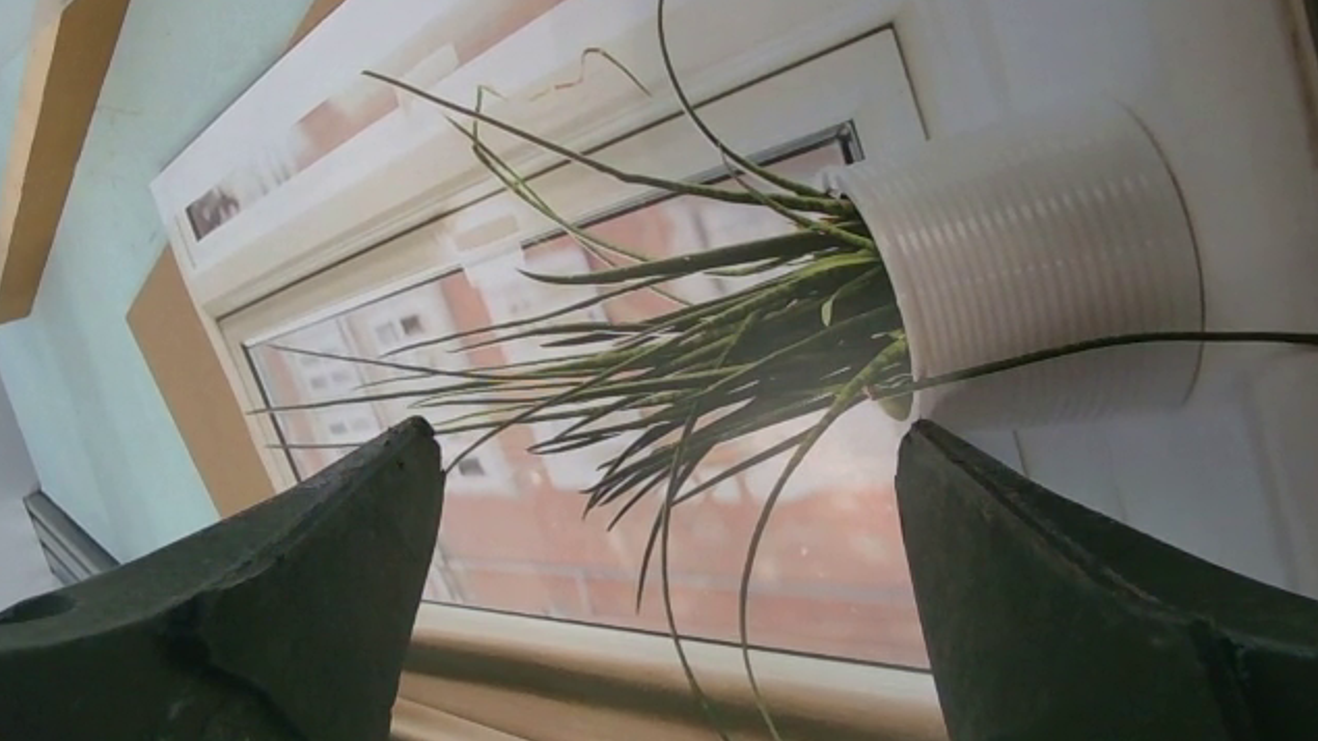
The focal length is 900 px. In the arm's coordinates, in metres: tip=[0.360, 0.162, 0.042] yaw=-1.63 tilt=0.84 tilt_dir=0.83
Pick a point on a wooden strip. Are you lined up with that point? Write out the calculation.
Wooden strip: pixel (73, 44)
Spot straight below the gripper: (753, 388)
Error right in the picture ≈ -0.285 m
Error up in the picture ≈ 0.044 m
Picture right, in the arm's axes = (cos(yaw), sin(yaw)) = (cos(-1.63), sin(-1.63)) = (-0.059, -0.998)
Picture up, in the arm's axes = (-sin(yaw), cos(yaw)) = (0.998, -0.059)
Move = error right × picture right + error up × picture up = -0.285 × (-0.059, -0.998) + 0.044 × (0.998, -0.059) = (0.061, 0.282) m
Target = tip + move = (0.360, 0.162) + (0.061, 0.282) = (0.421, 0.444) m
Length of the move = √(0.061² + 0.282²) = 0.289 m
Lined up (within 0.02 m)? 0.289 ≥ 0.02, so no
